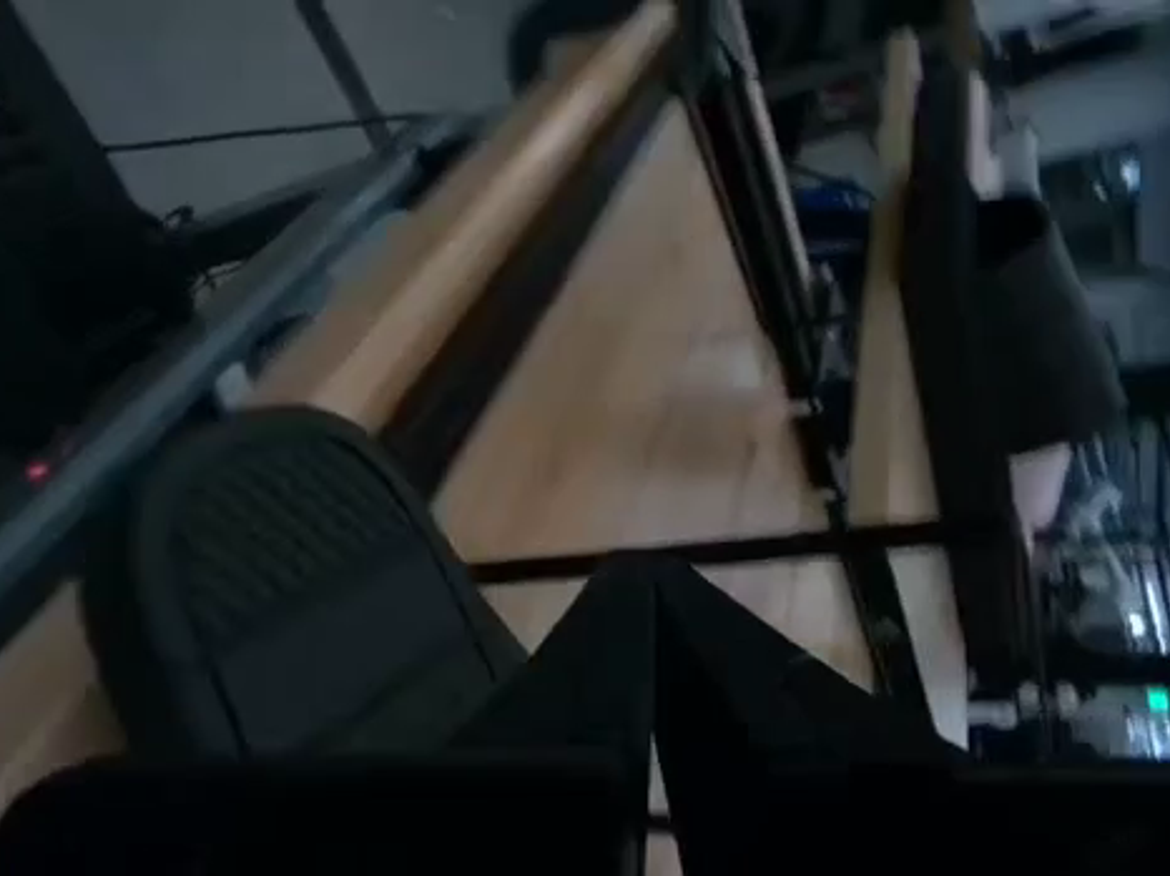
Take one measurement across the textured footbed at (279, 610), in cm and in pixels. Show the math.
True span ≈ 8.2 cm
Opposite edges: (121, 716), (426, 513)
Apparent span = √((426 - 121)² + (716 - 513)²) = 366 px
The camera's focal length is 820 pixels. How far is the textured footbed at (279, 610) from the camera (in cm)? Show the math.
Distance = focal length · true span / apparent span = 820 · 8.2 / 366 = 18.4 cm
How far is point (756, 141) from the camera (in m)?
0.625
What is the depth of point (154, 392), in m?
0.533
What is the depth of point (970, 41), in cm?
204.2
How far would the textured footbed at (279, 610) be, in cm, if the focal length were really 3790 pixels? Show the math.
Distance = focal length · true span / apparent span = 3790 · 8.2 / 366 = 84.9 cm
